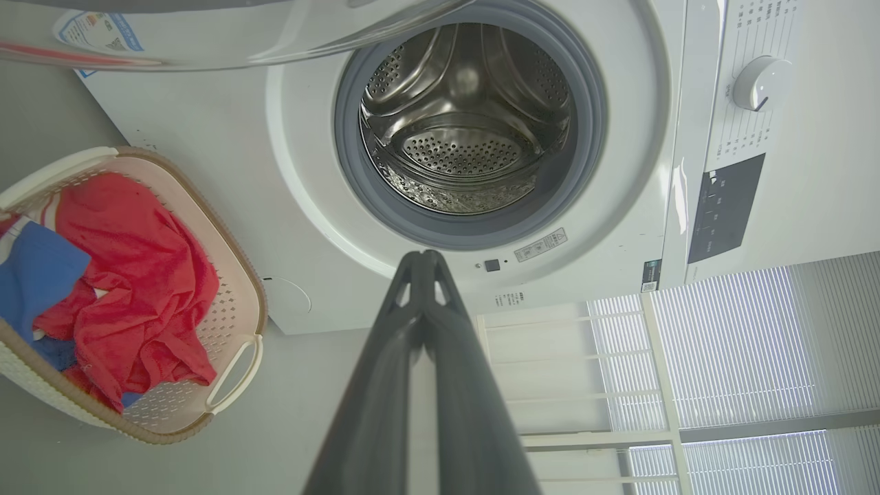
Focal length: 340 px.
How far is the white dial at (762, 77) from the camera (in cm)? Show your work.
True size ≈ 5.7 cm
Edge pixels: (755, 111), (768, 56)
Size in pixels = sqrt((768 - 755)^2 + (111 - 56)^2) = 57 px
Depth = focal length * true size / size in pixels = 340 * 5.7 / 57 = 34.0 cm
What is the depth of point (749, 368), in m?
1.349
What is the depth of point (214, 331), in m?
0.496
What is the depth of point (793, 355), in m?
1.287
